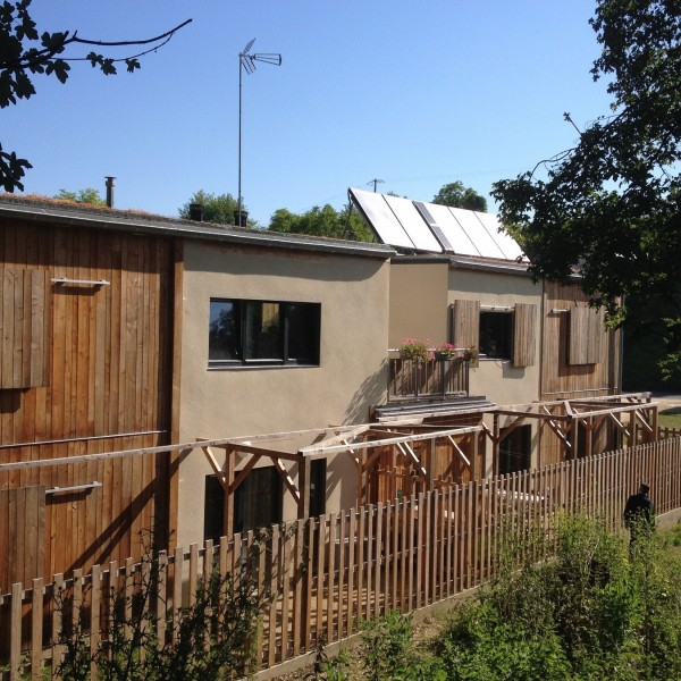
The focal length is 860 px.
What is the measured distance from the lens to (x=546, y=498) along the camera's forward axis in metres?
12.3

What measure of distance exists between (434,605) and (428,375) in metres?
6.80

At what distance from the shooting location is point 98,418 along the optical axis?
36.3 feet

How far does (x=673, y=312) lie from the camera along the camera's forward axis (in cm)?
4097

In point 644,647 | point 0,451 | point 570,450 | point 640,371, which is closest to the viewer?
point 644,647

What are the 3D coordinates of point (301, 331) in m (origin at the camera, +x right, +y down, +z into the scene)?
(-0.65, -0.14, 14.41)

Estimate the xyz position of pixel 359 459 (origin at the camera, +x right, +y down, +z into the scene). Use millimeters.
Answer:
(304, 1926, 14023)

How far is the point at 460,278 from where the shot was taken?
1822 cm

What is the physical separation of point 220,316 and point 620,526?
294 inches

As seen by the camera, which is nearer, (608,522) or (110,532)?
(110,532)

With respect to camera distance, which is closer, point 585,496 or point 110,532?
point 110,532

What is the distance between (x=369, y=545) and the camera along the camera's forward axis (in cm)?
949

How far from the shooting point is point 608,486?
14.5m

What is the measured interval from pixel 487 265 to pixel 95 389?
1024 centimetres

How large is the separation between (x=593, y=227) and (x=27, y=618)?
36.6 feet

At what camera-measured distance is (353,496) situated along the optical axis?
48.7 feet

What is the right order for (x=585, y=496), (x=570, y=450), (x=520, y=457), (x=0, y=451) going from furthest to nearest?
(x=520, y=457), (x=570, y=450), (x=585, y=496), (x=0, y=451)

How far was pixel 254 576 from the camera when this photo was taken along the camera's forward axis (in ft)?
26.1

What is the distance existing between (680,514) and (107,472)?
39.6 ft

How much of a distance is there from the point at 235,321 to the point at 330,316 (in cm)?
200

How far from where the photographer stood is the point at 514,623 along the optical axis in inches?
320

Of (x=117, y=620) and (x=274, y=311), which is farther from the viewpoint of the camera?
(x=274, y=311)

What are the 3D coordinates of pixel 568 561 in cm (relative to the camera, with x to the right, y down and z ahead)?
(247, 240, 938)
